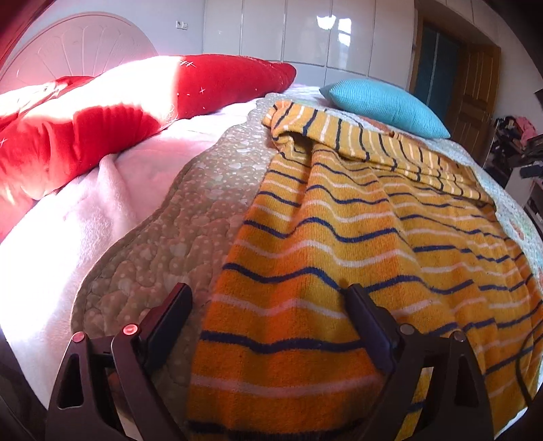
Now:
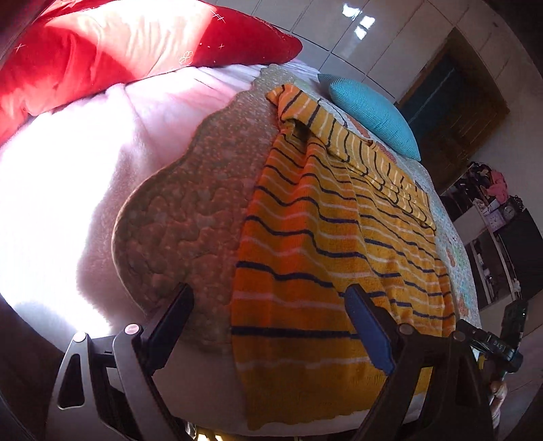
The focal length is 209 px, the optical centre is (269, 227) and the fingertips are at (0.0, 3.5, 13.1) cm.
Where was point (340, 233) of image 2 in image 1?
[373, 253]
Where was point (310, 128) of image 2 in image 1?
[308, 134]
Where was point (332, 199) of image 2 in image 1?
[353, 209]
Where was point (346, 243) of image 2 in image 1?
[383, 266]
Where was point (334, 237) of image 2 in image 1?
[365, 262]
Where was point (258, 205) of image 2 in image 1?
[239, 246]
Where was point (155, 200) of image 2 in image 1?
[121, 266]
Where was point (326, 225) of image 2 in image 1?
[351, 249]
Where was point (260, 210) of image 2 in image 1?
[242, 253]
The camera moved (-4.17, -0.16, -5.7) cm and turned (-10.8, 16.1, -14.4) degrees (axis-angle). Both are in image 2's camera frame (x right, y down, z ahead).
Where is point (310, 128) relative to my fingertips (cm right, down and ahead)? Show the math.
Same point in image 1: (308, 134)
Lens distortion: too large to triangulate
Depth ≈ 26.6 cm
Right of the camera ≈ 5.8 cm
Down from the camera ≈ -14.0 cm
From the fingertips = (right, down, depth) − fingertips = (5.8, -14.0, 26.6) − (0.0, 3.5, 13.1) = (5.8, -17.5, 13.5) cm
Between the fingers? no
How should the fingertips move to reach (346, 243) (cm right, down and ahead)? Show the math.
Same point in image 1: (383, 266)
Lens distortion: too large to triangulate
Depth ≈ 18.8 cm
Right of the camera ≈ 7.3 cm
Down from the camera ≈ 1.5 cm
From the fingertips = (right, down, depth) − fingertips = (7.3, 1.5, 18.8) − (0.0, 3.5, 13.1) = (7.3, -2.0, 5.7) cm
Between the fingers? no
